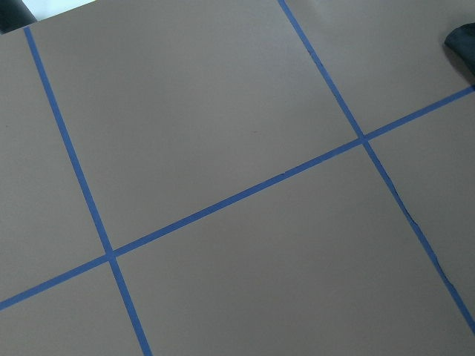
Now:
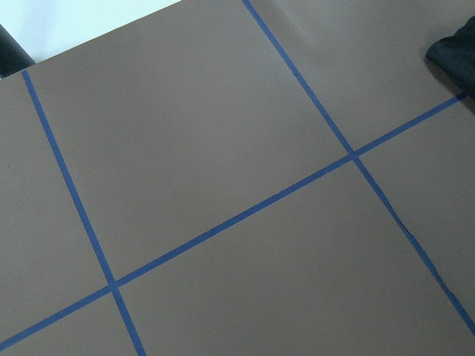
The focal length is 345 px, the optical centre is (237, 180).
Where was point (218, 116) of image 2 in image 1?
[227, 89]
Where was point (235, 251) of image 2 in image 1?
[237, 228]
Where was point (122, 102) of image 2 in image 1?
[127, 68]
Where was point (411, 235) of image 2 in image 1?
[415, 224]
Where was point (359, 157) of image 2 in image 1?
[369, 141]
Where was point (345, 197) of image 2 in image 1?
[352, 181]
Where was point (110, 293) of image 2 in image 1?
[107, 262]
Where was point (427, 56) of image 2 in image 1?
[446, 43]
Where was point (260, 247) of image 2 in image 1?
[262, 226]
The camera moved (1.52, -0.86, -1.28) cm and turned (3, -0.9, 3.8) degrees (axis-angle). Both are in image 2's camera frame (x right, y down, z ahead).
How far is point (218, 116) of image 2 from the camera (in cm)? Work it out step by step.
Same point in image 1: (227, 89)
Lens distortion: small
With the camera's turn undone = (227, 89) rotated by (-3, 0.9, -3.8) degrees = (227, 109)
Shift in x = 227 - 218 = 9 px, too small to triangulate
Depth by eye: about 55.8 cm
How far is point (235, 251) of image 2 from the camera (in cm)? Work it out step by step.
Same point in image 1: (237, 228)
Lens distortion: small
With the camera's turn undone = (237, 228) rotated by (-3, 0.9, -3.8) degrees = (246, 246)
Shift in x = 246 - 235 = 11 px
Pixels from centre = 246 - 237 = 9 px
Depth = (focal length * move right - pixels from centre * move ahead) / shift = (345 * 1.52 - 9 * (-1.28)) / 11 = (524.4 - (-11.52)) / 11 = 535.92 / 11 = 48.7 cm
